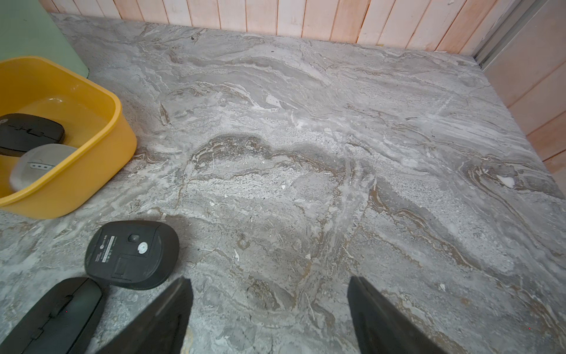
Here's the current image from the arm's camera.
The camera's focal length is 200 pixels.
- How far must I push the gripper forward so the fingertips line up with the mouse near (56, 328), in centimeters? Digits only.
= 3.2
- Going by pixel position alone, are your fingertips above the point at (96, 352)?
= yes
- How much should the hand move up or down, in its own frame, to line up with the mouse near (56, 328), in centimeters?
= down: 9.9
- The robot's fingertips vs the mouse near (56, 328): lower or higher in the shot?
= higher
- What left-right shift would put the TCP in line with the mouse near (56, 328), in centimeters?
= left: 18.6
